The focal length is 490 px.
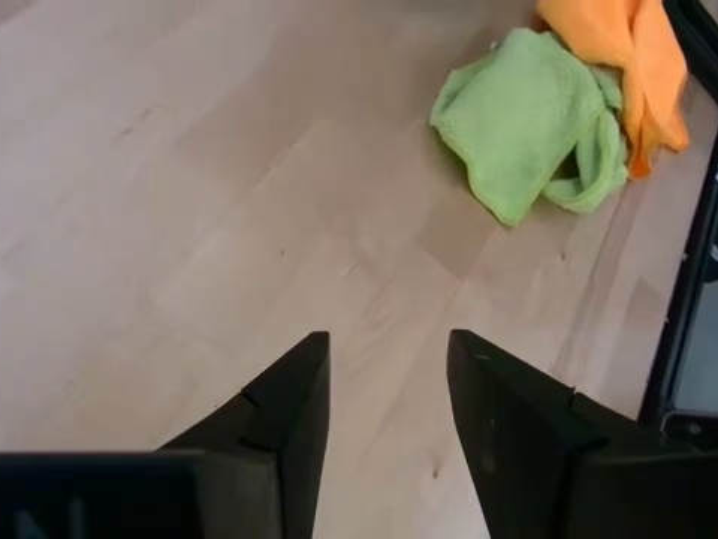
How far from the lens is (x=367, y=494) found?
0.853 feet

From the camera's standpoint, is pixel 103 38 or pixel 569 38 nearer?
pixel 103 38

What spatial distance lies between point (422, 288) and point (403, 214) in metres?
0.05

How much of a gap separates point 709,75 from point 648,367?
1.272ft

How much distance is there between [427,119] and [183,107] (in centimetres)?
17.0

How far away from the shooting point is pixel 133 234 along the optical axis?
0.23 metres

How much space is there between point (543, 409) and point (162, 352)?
20.0 cm

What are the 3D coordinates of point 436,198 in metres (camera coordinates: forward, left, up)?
(0.335, -0.052, 0.049)

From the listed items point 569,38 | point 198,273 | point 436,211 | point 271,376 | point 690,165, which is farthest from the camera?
point 690,165

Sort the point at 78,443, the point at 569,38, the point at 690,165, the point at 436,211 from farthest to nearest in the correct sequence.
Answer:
the point at 690,165 → the point at 569,38 → the point at 436,211 → the point at 78,443

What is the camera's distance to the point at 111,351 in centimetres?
21.8

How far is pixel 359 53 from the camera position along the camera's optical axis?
0.34 metres

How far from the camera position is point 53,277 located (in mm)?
214

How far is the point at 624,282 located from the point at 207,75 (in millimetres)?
362

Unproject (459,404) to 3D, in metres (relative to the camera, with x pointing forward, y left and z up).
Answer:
(0.097, -0.020, -0.027)

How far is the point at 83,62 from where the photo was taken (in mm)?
244

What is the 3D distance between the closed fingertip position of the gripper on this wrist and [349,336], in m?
0.17

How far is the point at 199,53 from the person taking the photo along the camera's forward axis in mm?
277

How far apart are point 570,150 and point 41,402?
1.251 ft

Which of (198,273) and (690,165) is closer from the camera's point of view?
(198,273)

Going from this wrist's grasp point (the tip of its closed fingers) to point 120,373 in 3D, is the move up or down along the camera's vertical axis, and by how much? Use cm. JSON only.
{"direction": "down", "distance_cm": 2.8}

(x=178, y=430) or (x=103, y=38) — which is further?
(x=103, y=38)

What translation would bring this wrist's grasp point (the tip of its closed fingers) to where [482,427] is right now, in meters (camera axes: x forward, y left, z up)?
(-0.024, -0.016, -0.008)

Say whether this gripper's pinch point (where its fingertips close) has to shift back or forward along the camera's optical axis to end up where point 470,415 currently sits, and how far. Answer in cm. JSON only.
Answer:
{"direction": "back", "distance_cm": 1.8}

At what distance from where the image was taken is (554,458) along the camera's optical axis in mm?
63

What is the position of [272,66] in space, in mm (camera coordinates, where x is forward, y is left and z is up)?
(298, 54, 125)

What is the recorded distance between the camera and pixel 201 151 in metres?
0.26
